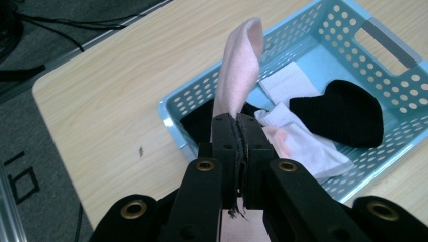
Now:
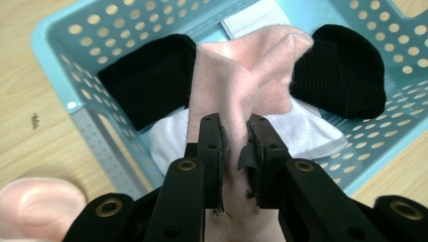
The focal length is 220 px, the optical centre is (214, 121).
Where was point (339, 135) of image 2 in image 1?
[346, 160]
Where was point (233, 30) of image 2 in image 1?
[268, 87]
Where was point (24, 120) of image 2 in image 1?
[134, 151]
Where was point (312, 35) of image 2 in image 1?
[326, 87]
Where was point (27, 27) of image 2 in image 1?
[136, 92]
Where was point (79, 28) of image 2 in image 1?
[178, 98]
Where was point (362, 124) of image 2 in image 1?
[367, 152]
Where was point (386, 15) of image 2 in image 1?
[379, 73]
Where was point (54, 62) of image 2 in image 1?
[170, 120]
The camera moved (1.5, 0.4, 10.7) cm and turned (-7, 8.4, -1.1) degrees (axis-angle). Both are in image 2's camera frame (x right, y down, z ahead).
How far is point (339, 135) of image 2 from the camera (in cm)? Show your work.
In image 1: (346, 160)
Lens distortion: small
Without the rotation = (346, 160) rotated by (7, -8.4, 1.1) degrees = (304, 133)
Shift in x = 304 - 339 = -35 px
Pixels from centre = 304 - 214 = 90 px
Depth = (focal length * move right - pixels from centre * move ahead) / shift = (220 * 1.5 - 90 * 10.7) / (-35) = (330 - 963) / (-35) = -633 / (-35) = 18.1 cm
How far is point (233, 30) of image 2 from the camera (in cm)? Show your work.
In image 1: (268, 87)
Lens distortion: small
Without the rotation = (268, 87) rotated by (7, -8.4, 1.1) degrees = (237, 61)
Shift in y = 61 - 30 = 31 px
Pixels from centre = 61 - 121 = -60 px
Depth = (focal length * move down - pixels from centre * move ahead) / shift = (220 * 0.4 - (-60) * 10.7) / 31 = (88 - (-642)) / 31 = 730 / 31 = 23.5 cm
